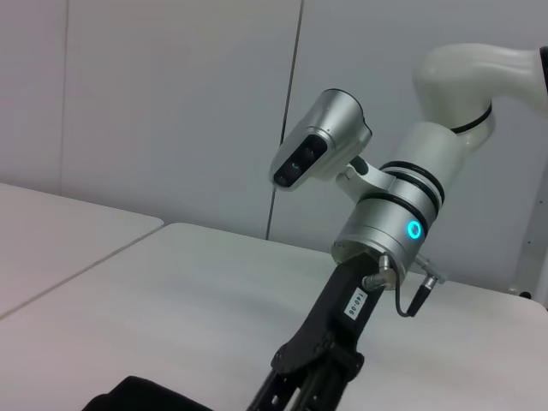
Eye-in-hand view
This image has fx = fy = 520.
### Range to the spot at [206, 27], in cm? Roughly is fine.
81 cm

### So how far away from us is the spot at [508, 76] in this picture, in cm? Roughly is fine.
46 cm

### Can you tell how far the spot at [250, 330] is from the camera, in cm? Roughly is fine.
55 cm

### Work out how far the spot at [163, 74] is from the camera's viewpoint. Report lengths in cm. Roughly is fine.
84 cm

### what is distance of the spot at [122, 271] to the camera
Report lengths in cm. Roughly is fine.
64 cm

### Camera-to-spot at [39, 368] range, in cm? Roughly is fine.
43 cm

### The spot at [27, 47]: less than 67 cm from camera?
nope

